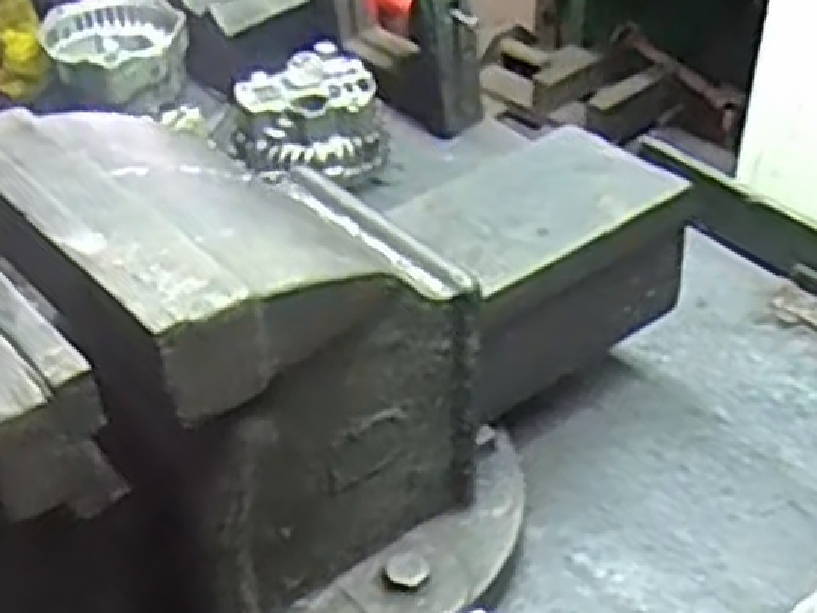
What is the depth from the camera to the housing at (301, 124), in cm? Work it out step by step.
Opposite edges: (234, 138), (387, 137)
True size parallel to the image plane ≈ 12.4 cm
Apparent size = √((387 - 234)² + (138 - 137)²) = 153 px
Focal length ≈ 1210 px
Depth = focal length × true size / apparent size = 1210 × 12.4 / 153 = 98.1 cm
